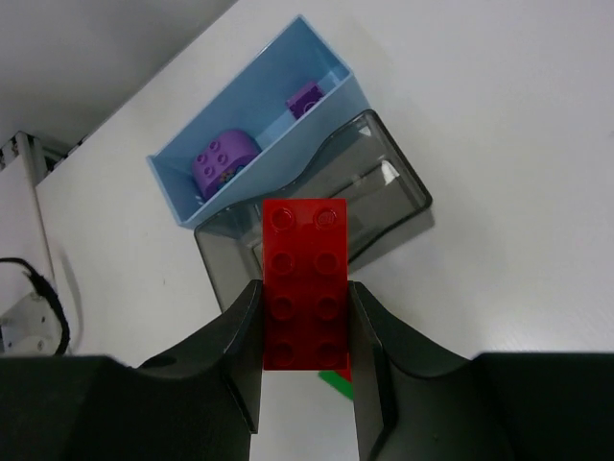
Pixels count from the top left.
The red lego near (303, 230), length end to end in mm? No need to be exact. -> 63
Judging by the image, how wide do you think the red lego near (303, 230) is in mm? No need to be exact. -> 30
Let me know the depth of the red lego near (303, 230). Give it in mm. No need to be exact. -> 138
